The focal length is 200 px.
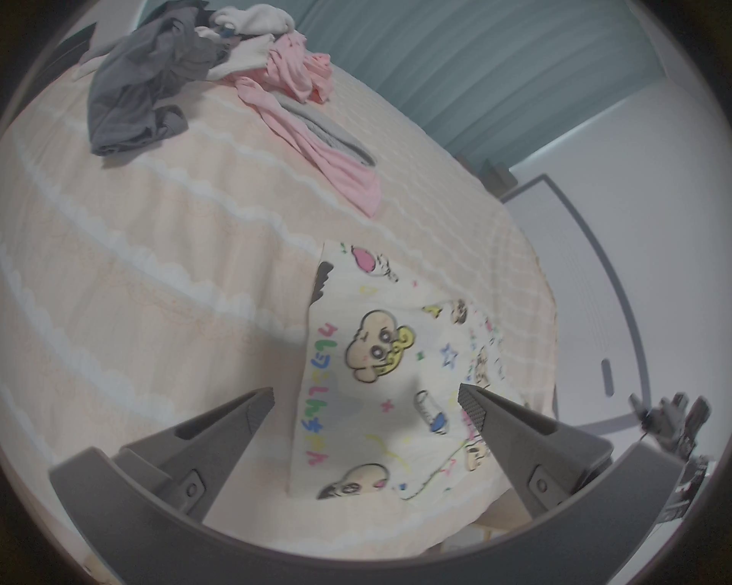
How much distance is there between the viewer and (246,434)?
6.5 centimetres

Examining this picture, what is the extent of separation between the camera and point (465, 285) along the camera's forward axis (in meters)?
0.339

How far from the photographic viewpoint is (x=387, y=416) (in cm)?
10.1

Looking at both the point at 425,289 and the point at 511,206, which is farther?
the point at 511,206

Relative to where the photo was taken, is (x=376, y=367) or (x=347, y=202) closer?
(x=376, y=367)

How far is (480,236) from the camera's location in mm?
541

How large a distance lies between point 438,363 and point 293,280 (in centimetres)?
12.8

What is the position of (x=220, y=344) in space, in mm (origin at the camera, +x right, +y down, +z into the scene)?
(-86, 31, 99)

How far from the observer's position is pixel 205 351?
0.093 m

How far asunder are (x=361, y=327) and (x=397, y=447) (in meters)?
0.077

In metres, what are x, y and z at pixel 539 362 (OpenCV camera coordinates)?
(0.499, 0.200, 0.429)

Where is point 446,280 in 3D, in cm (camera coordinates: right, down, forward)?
(12.8, -1.9, 29.7)

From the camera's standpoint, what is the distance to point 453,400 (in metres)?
0.147

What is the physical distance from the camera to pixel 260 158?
170mm

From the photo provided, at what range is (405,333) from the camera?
5.04 inches

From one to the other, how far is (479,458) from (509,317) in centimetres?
40.3

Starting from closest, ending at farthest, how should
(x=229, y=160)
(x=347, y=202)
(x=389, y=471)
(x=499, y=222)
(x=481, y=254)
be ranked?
1. (x=389, y=471)
2. (x=229, y=160)
3. (x=347, y=202)
4. (x=481, y=254)
5. (x=499, y=222)

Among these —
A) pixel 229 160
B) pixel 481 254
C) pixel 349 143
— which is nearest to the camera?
pixel 229 160

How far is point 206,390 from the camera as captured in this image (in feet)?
0.272

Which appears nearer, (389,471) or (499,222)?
(389,471)

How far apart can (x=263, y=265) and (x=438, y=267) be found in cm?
24.8

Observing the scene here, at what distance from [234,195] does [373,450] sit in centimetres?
21.3

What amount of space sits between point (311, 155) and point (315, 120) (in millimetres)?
112
